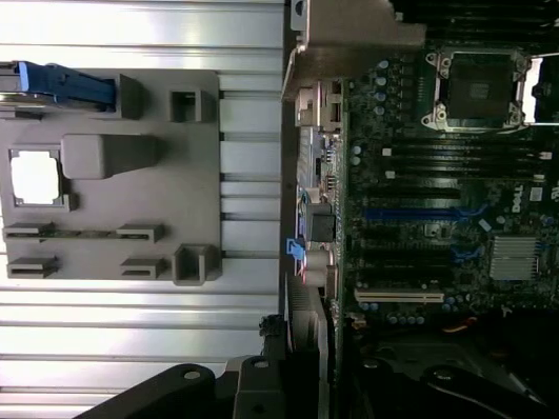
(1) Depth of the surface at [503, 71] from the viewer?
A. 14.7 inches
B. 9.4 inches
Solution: A
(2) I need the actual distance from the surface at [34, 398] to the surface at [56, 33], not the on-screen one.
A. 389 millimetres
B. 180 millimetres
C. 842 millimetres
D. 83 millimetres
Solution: A
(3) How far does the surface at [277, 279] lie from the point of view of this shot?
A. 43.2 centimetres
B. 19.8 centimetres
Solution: A
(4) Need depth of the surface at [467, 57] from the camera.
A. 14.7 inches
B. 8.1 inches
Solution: A
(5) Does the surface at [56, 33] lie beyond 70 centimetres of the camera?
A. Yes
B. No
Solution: B
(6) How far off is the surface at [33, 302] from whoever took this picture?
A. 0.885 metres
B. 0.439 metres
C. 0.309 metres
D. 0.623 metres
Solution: B
